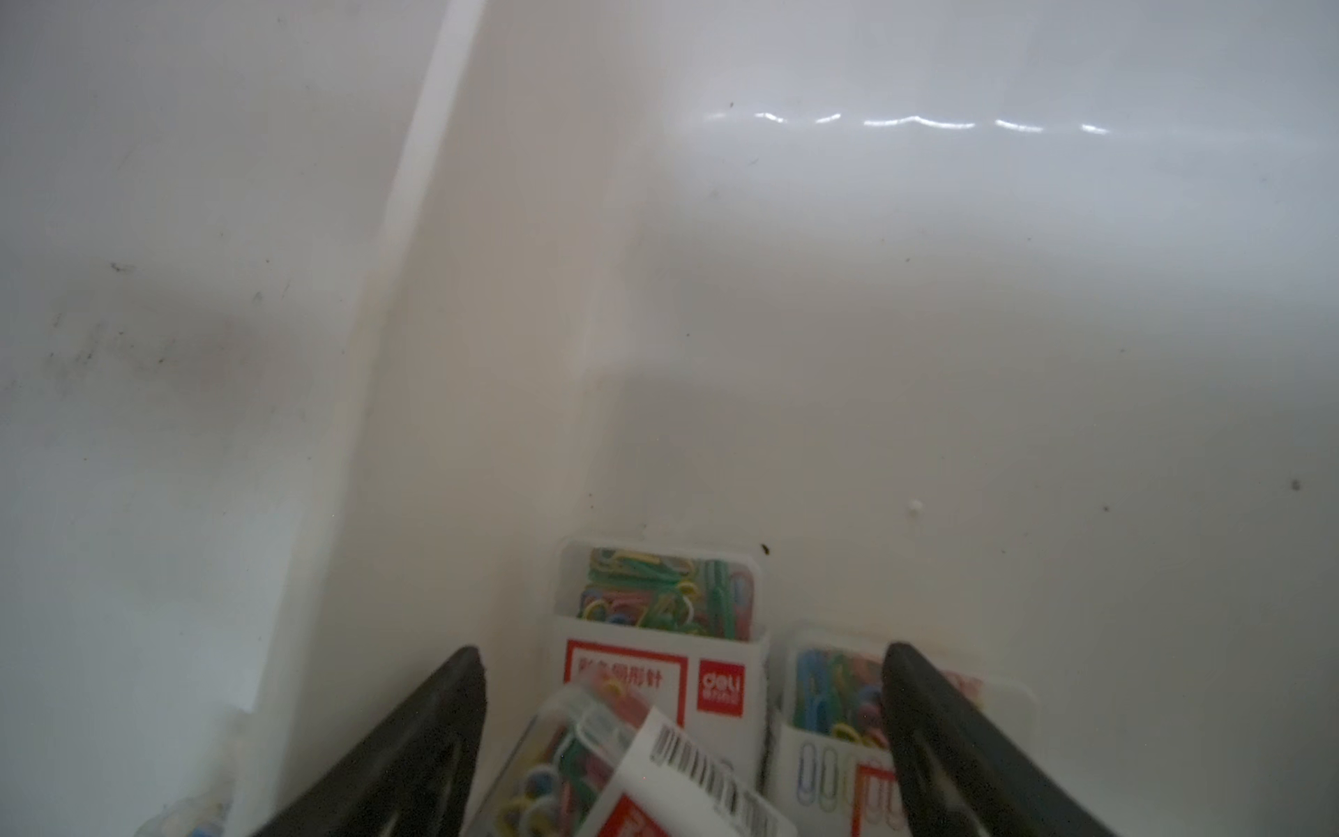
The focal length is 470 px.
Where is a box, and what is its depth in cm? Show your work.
Location: (699, 675)
Opposite edges: (548, 649), (765, 670)
Size in the image = sqrt((765 - 548)^2 + (670 - 649)^2) = 218 px
True size: about 5.0 cm
Depth = focal length * true size / size in the image = 470 * 5.0 / 218 = 10.8 cm
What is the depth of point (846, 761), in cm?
9.5
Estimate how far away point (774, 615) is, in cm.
12.6
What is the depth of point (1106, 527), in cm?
11.8
